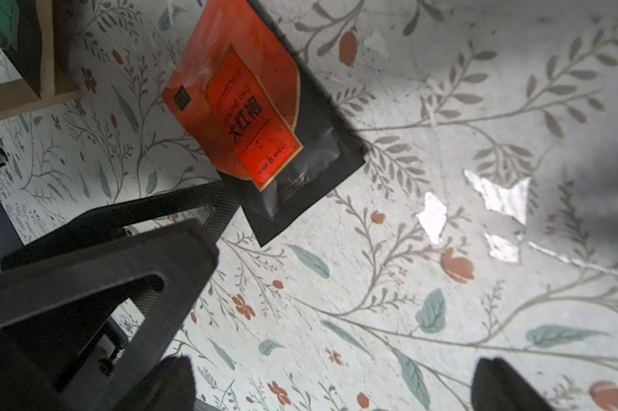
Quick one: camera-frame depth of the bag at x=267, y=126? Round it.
6 inches

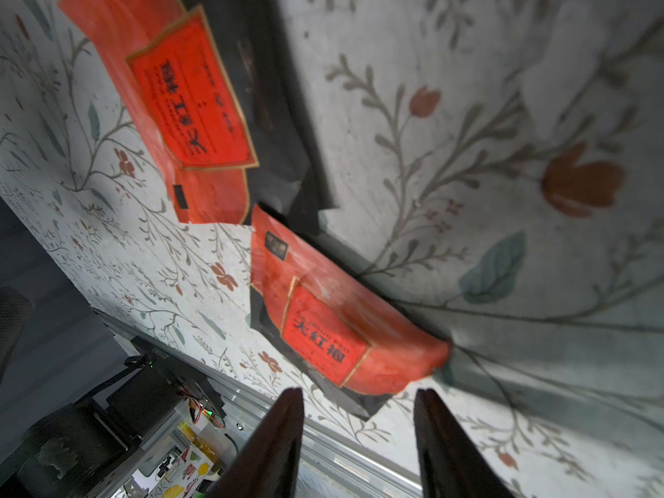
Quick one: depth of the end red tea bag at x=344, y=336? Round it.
4 inches

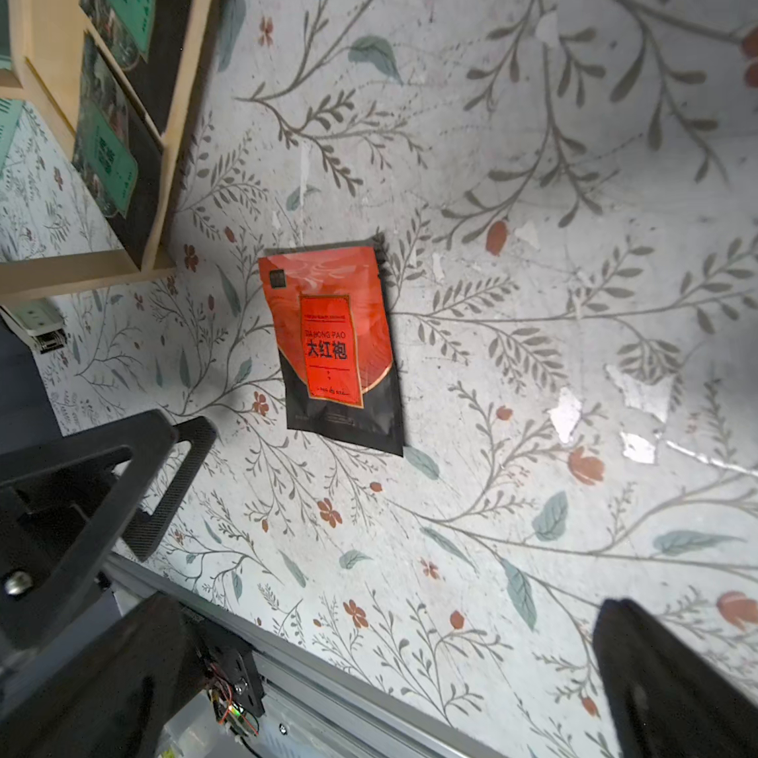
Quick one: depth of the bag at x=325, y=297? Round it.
8 inches

